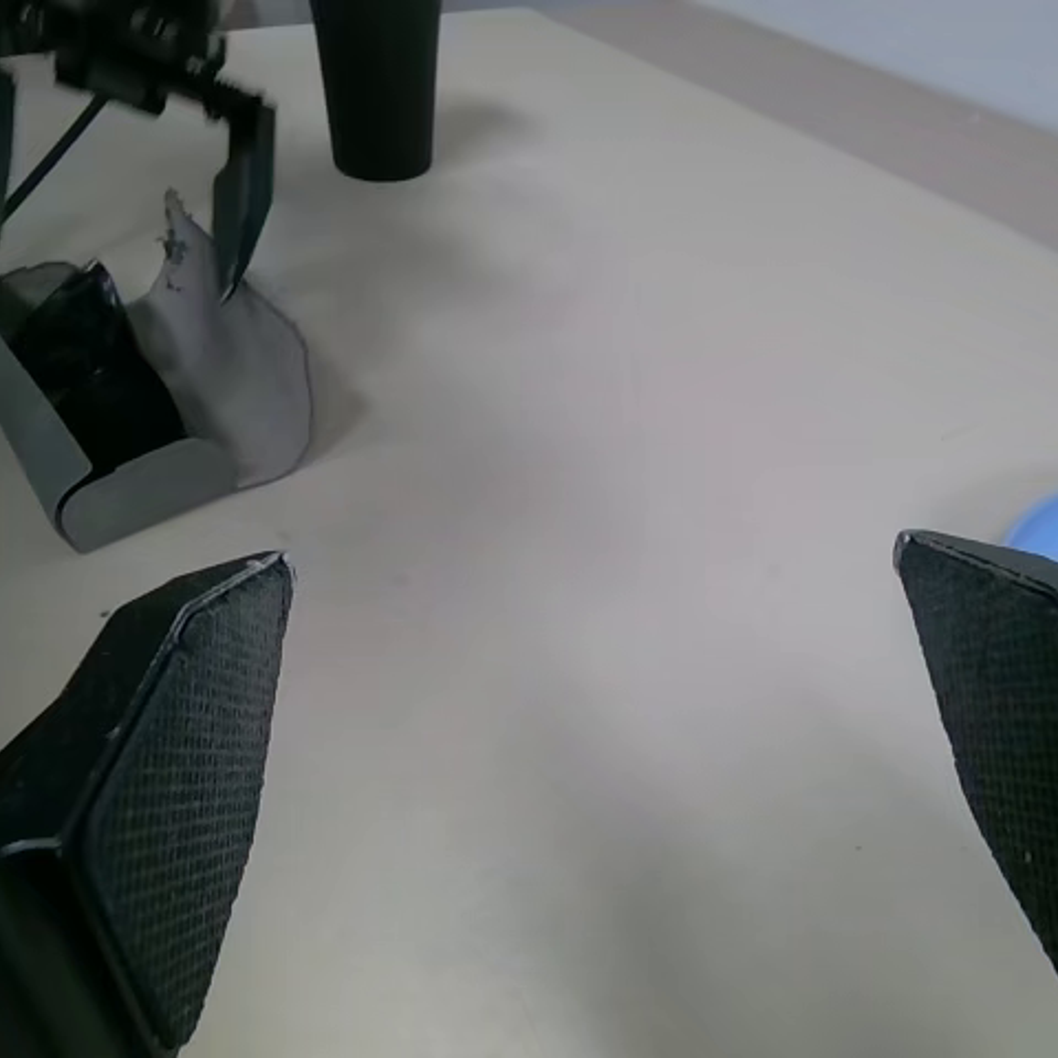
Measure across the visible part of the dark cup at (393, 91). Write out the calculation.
Physical span ~ 6.4 cm
Endpoints: (325, 91), (435, 91)
Span in the image = 435 - 325 = 110 px
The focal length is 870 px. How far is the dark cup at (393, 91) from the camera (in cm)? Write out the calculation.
Depth = focal length * physical span / span in the image = 870 * 6.4 / 110 = 50.6 cm
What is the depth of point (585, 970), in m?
0.203
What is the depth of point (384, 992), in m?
0.198
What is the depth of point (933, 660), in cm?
9.5
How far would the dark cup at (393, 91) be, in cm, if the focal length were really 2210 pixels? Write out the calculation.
Depth = focal length * physical span / span in the image = 2210 * 6.4 / 110 = 128.6 cm
